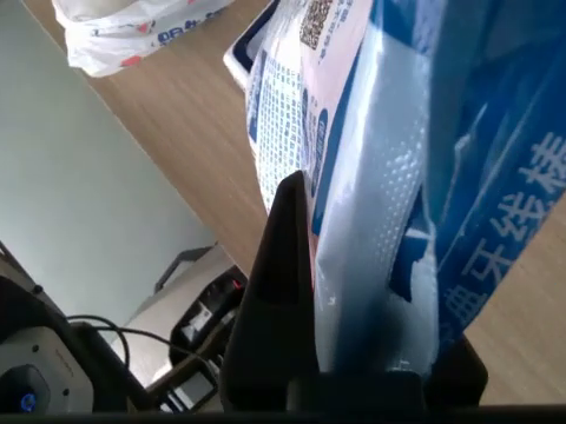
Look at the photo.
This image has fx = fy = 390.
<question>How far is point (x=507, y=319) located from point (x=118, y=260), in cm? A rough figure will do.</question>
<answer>About 128cm.</answer>
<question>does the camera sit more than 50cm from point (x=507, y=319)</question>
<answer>No.</answer>
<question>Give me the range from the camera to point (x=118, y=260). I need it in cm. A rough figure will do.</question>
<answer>About 135cm.</answer>
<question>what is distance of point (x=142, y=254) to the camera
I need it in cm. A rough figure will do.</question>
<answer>About 134cm.</answer>
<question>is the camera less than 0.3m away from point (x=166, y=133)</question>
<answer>No.</answer>
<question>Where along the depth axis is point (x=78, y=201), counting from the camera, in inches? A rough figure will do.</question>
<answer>About 57in.</answer>
